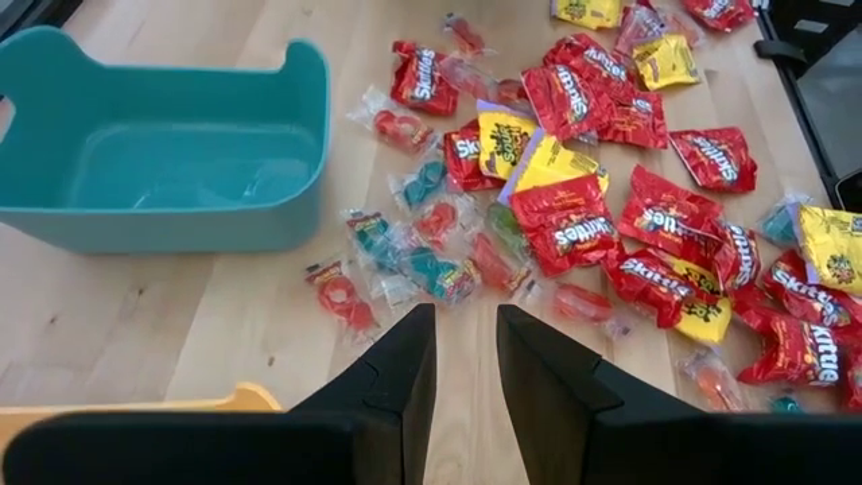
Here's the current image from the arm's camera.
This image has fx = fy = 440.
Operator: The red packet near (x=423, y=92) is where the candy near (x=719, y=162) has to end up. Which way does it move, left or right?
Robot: Left
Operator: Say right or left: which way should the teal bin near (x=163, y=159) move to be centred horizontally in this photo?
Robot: Right
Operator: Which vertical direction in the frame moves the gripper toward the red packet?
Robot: Up
